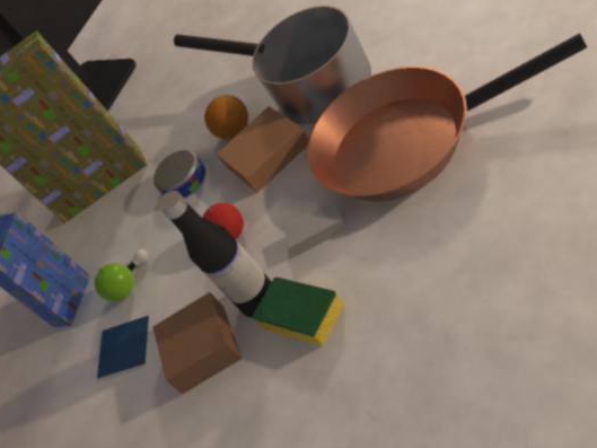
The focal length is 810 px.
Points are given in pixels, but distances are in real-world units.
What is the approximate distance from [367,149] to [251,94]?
30.5 cm

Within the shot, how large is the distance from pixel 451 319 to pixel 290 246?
0.865 feet

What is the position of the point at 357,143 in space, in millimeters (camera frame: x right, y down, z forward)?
(88, -120, 1222)

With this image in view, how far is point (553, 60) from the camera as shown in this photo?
106.8 centimetres

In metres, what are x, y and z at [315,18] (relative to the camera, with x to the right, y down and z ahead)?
(0.028, -0.336, 1.336)

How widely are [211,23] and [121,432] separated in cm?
85.9

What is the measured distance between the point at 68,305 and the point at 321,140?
470mm

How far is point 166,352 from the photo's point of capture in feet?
3.57

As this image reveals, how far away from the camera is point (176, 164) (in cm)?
133.6

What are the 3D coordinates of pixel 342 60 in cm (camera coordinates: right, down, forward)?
(6.6, -24.7, 123.2)

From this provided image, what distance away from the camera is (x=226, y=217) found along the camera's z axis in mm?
1182

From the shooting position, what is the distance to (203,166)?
134.1cm

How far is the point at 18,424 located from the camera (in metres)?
1.19

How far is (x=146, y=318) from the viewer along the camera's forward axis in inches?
47.29

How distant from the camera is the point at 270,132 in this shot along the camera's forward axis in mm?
1275

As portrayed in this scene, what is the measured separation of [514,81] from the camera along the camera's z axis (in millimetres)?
1092
